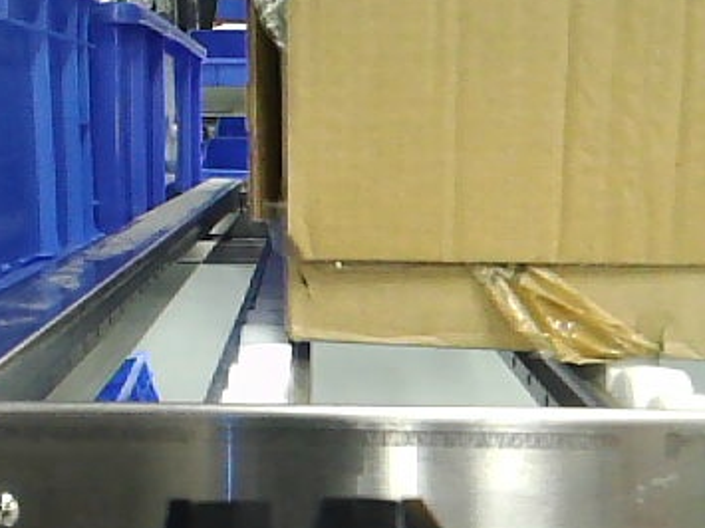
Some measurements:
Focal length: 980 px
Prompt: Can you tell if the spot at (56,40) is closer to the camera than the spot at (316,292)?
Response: no

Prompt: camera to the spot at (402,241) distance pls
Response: 39.5 cm from the camera.

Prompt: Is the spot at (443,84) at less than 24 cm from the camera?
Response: no

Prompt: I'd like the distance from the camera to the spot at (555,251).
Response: It's about 39.1 cm away.

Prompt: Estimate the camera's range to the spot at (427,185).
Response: Depth: 39.1 cm.

